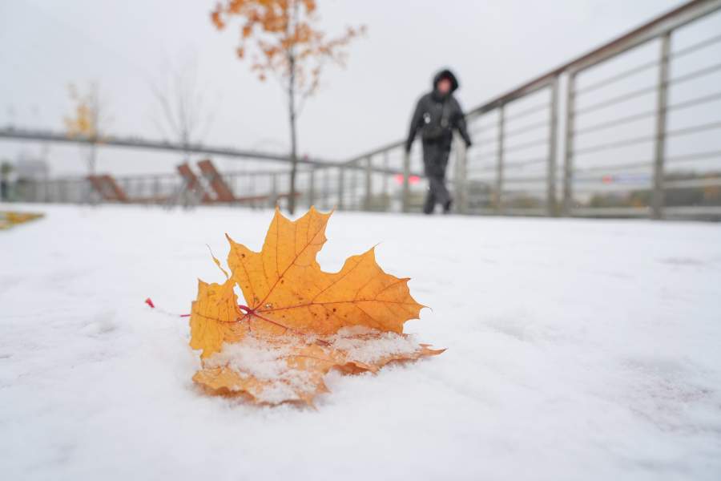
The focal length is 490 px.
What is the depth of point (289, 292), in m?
0.870
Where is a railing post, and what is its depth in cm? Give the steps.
Position in the image: (660, 130)
Edges: (655, 218), (666, 32)
Size in pixels = sqrt((666 - 655)^2 + (218 - 32)^2) = 186 px
Real size ≈ 132.3 cm
Distance from the camera = focal length * real size / size in pixels = 490 * 132.3 / 186 = 348.5 cm
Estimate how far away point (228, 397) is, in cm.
75.4
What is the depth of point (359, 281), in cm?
85.4
